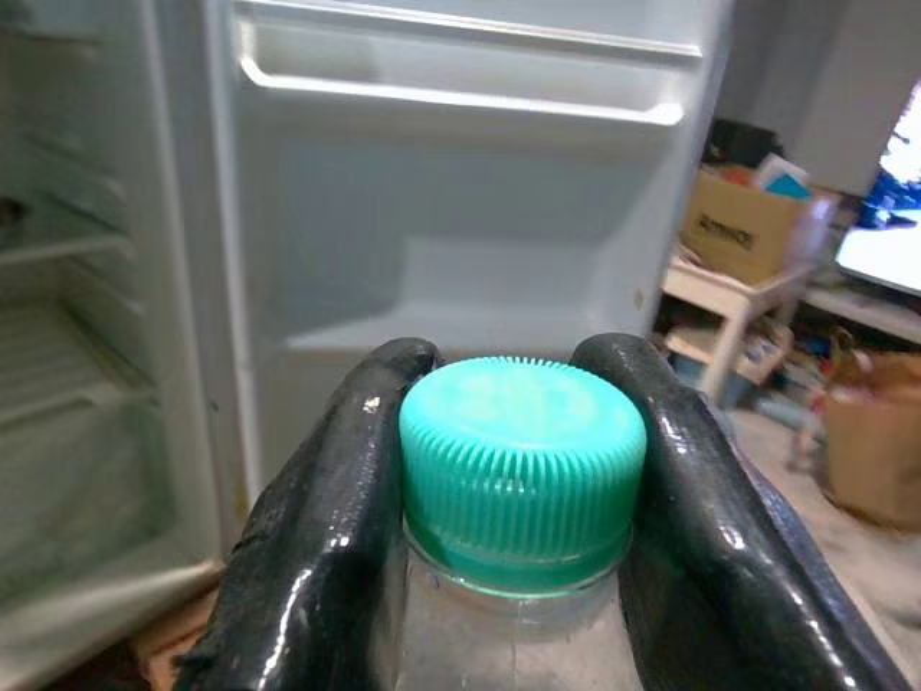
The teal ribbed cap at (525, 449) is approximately 3cm in width.
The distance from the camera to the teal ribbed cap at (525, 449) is 6cm.
